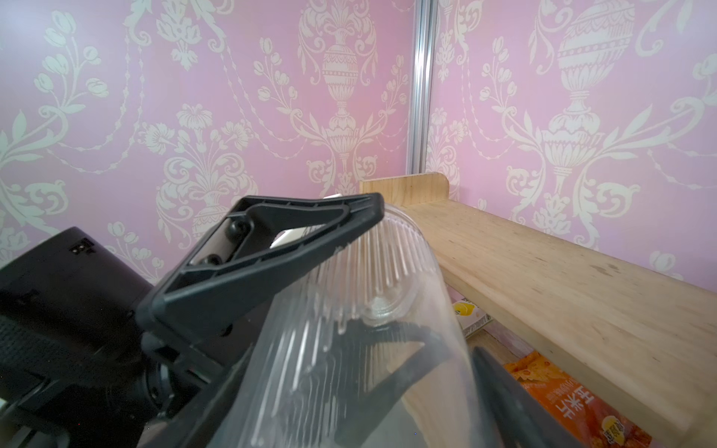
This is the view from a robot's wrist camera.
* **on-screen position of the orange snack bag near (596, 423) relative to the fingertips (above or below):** below
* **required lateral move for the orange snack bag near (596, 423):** right
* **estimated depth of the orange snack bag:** 29.8 centimeters
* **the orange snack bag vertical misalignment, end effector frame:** down: 24.7 centimeters
